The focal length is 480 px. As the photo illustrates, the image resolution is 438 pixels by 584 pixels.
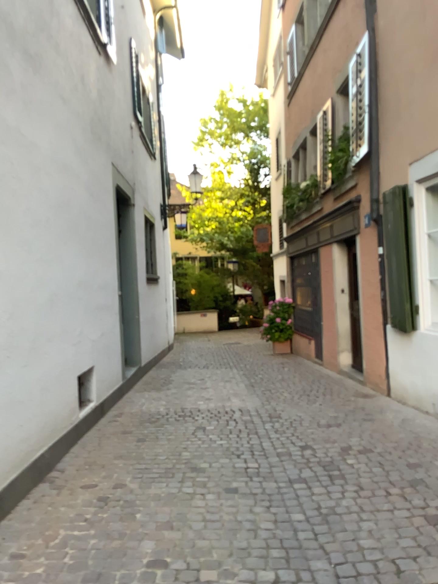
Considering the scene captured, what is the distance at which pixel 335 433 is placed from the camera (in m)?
4.33

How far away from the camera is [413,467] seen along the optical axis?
11.1 feet

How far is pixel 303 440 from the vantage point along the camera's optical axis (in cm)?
420

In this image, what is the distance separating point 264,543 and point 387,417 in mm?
2734

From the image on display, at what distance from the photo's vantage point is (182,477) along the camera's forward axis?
11.1ft

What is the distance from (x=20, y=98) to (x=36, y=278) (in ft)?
4.13

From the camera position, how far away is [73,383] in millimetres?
4312

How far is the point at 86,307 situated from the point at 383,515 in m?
3.27

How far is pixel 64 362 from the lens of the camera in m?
4.06

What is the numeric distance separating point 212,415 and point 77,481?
1.89 meters

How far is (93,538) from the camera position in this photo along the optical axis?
8.29 feet

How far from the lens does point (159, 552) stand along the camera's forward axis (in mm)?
2355

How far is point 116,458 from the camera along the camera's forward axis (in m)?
3.74

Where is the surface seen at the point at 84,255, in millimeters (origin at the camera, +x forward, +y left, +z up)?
(4844, 1344, 303)

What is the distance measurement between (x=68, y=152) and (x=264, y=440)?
3.20 meters

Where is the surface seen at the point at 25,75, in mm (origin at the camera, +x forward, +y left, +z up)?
(3467, 1389, 1514)

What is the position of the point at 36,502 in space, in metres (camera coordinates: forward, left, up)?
(2.99, 1.13, -1.34)

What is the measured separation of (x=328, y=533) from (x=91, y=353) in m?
3.07
